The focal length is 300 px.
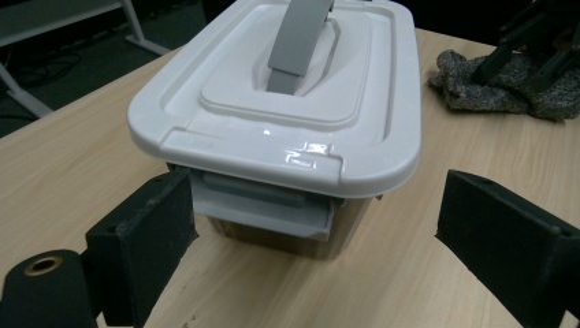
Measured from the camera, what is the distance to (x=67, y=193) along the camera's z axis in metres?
0.297

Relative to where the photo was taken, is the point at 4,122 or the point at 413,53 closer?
the point at 413,53

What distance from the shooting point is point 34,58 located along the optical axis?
188.4 centimetres

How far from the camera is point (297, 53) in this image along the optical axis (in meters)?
0.179

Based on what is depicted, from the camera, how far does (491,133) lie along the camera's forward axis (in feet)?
1.171

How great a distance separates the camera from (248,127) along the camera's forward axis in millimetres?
170

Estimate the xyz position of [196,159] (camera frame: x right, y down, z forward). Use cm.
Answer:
(-4.8, -0.3, 15.3)

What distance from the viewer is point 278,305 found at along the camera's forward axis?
225 mm

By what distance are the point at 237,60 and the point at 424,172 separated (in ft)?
0.733

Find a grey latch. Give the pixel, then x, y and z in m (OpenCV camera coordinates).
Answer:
[264,205], at (-0.014, 0.022, 0.160)

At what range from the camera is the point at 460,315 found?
0.219 m

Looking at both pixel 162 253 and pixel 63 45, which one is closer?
pixel 162 253

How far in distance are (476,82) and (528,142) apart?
9.3 centimetres

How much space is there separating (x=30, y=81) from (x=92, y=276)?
2272mm

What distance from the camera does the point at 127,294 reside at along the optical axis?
0.208ft

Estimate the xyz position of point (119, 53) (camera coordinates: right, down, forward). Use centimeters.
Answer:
(-111.4, -72.2, 192.8)

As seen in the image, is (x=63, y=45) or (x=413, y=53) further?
(x=63, y=45)

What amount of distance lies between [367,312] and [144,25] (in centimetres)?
260.2
